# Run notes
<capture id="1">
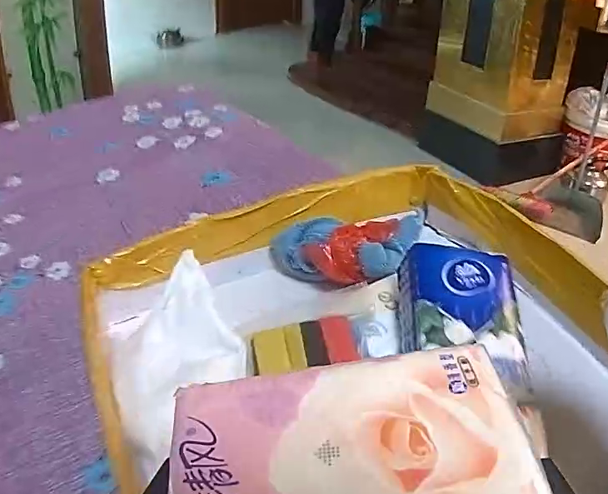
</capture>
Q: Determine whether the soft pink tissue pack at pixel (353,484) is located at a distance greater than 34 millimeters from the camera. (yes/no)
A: yes
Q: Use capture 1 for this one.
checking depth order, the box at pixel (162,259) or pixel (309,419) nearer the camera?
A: Pretty sure it's pixel (309,419).
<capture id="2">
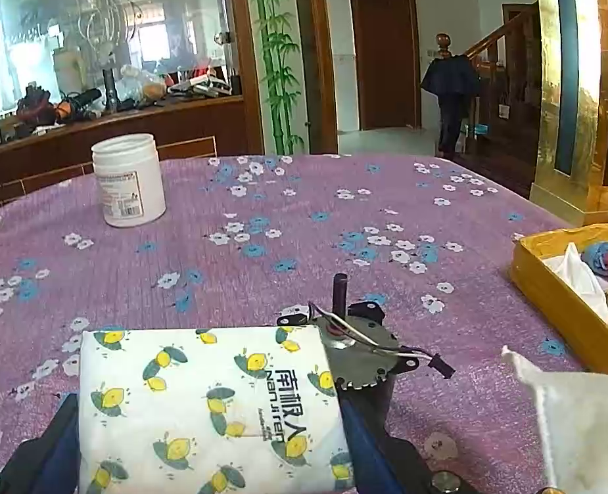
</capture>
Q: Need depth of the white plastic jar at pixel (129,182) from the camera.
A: 460 millimeters, roughly.
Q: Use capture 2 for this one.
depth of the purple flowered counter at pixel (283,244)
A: 427 millimeters from the camera.
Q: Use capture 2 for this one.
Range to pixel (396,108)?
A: 4986 millimeters, roughly.
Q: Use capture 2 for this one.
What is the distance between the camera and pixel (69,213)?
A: Depth: 518 millimeters.
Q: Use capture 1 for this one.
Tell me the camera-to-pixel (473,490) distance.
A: Depth: 81 millimeters.
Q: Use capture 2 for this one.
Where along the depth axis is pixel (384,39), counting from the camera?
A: 4593 millimeters or so.
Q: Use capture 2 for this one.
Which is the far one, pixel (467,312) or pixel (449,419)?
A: Pixel (467,312) is deeper.
